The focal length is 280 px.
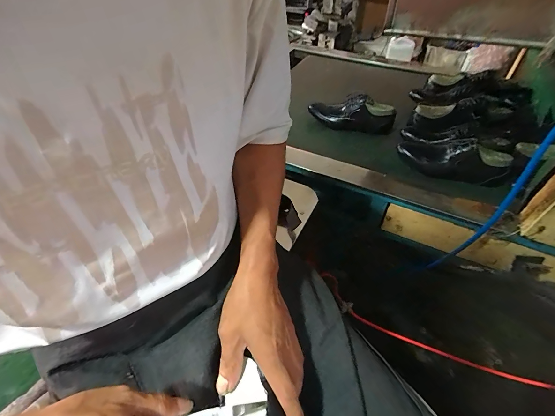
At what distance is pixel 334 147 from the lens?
0.934 m

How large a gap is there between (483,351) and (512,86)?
3.553 ft

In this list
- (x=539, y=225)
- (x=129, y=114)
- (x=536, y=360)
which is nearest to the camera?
(x=129, y=114)

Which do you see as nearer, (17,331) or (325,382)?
(17,331)

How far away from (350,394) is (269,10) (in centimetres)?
44.2

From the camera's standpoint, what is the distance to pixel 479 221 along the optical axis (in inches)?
25.53

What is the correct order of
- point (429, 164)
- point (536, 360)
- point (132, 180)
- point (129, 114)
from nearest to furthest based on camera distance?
point (129, 114)
point (132, 180)
point (429, 164)
point (536, 360)

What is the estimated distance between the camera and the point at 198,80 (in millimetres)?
235

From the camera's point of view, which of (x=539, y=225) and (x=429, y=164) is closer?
(x=539, y=225)

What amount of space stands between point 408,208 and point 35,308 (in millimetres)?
729

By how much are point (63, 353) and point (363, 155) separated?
0.830m

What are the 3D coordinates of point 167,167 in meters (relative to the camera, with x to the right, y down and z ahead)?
(-0.097, -0.036, 0.249)

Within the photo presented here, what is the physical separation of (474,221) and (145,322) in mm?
706

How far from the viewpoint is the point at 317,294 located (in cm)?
42.4

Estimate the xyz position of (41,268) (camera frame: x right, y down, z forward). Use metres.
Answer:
(-0.184, 0.047, 0.220)

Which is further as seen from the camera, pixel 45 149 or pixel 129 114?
pixel 129 114

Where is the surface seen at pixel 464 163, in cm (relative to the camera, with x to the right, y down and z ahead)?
(52.2, -12.5, 79.1)

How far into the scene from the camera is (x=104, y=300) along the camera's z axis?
25.8 cm

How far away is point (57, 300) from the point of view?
23.1 cm

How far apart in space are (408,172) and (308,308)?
579 mm

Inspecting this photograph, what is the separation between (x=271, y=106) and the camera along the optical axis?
1.195ft

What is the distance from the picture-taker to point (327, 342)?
38.2 cm

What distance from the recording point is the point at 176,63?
0.709 feet
